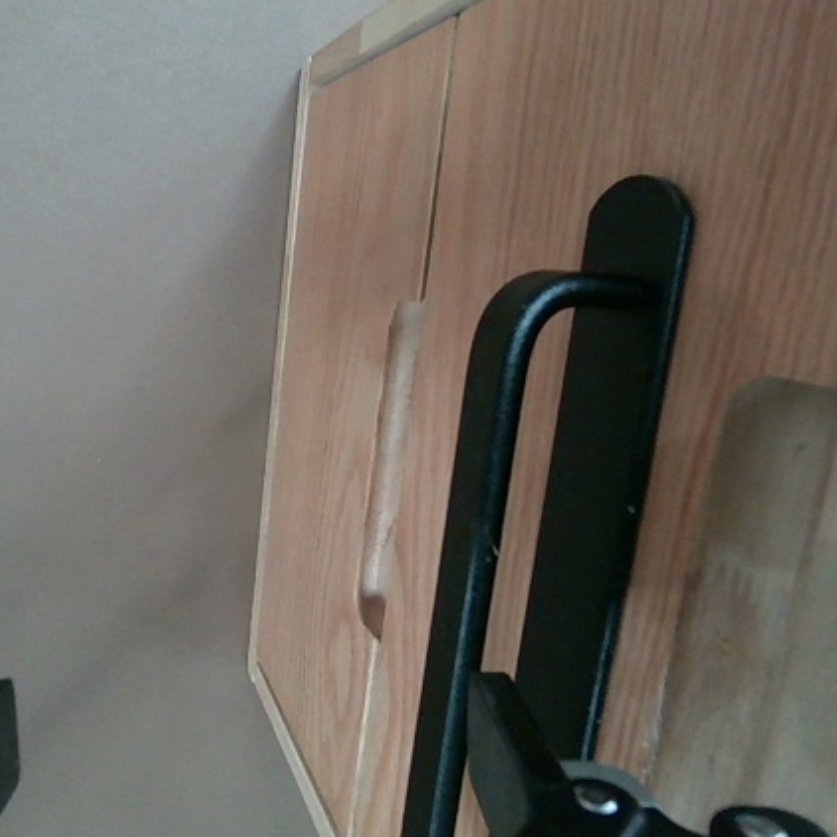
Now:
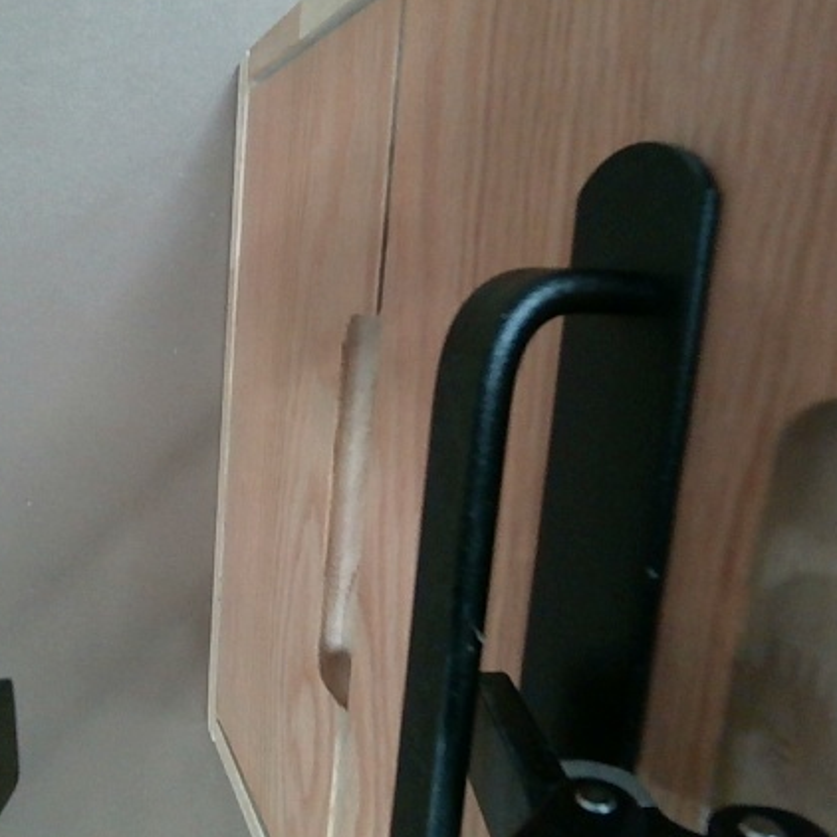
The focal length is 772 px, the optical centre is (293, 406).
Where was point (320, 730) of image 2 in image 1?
[355, 661]
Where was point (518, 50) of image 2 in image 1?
[548, 88]
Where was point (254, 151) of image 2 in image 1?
[313, 150]
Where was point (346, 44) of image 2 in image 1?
[402, 63]
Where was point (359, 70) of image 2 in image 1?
[413, 88]
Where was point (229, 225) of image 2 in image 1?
[285, 215]
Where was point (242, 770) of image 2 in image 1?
[281, 704]
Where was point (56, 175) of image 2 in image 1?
[134, 166]
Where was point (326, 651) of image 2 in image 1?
[363, 594]
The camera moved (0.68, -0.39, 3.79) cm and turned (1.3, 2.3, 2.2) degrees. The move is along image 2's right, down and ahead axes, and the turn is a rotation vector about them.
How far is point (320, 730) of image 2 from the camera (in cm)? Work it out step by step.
In image 1: (355, 661)
Lens distortion: small
Without the rotation = (355, 661) rotated by (-1.3, -2.3, -2.2) degrees = (334, 678)
Shift in y = 678 − 730 = -52 px
Pixels from centre = 678 − 406 = 272 px
Depth = (focal length × move down − pixels from centre × move ahead) / shift = (772 × (-0.39) − 272 × 3.79) / (-52) = (-301.08 − 1030.88) / (-52) = -1331.96 / (-52) = 25.6 cm
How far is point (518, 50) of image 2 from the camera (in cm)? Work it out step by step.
In image 1: (548, 88)
Lens distortion: small
Without the rotation = (548, 88) rotated by (-1.3, -2.3, -2.2) degrees = (500, 103)
Shift in y = 103 − 50 = 53 px
Pixels from centre = 103 − 406 = -303 px
Depth = (focal length × move down − pixels from centre × move ahead) / shift = (772 × (-0.39) − (-303) × 3.79) / 53 = (-301.08 − (-1148.37)) / 53 = 847.29 / 53 = 16.0 cm
